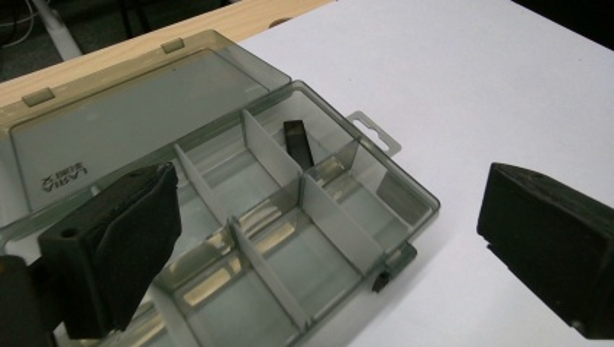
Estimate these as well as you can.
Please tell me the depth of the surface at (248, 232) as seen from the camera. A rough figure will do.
About 0.19 metres.

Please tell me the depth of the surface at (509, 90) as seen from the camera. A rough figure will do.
About 0.30 metres.

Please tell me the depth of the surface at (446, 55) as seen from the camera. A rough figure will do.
About 0.32 metres.

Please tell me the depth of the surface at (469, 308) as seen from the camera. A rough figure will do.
About 0.19 metres.

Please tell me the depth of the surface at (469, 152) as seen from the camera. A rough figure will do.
About 0.25 metres.

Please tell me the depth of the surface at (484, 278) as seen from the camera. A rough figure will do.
About 0.20 metres.

